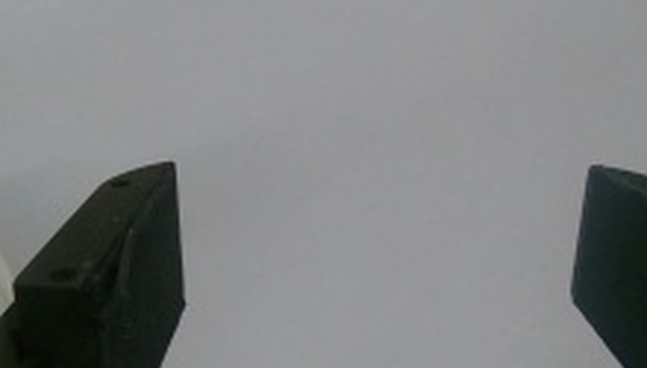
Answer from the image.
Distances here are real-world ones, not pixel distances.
Point (154, 107) and point (27, 89) are 5.2 cm apart.
In this image, the depth of point (4, 104) is roughly 26.2 cm.
The range from the camera to point (363, 328) is 24.9 cm.
The camera is separated from point (327, 328) by 24.5 cm.
The distance from the camera to point (154, 107) is 27.7 cm.
The z-distance from the camera to point (369, 239) is 26.9 cm.
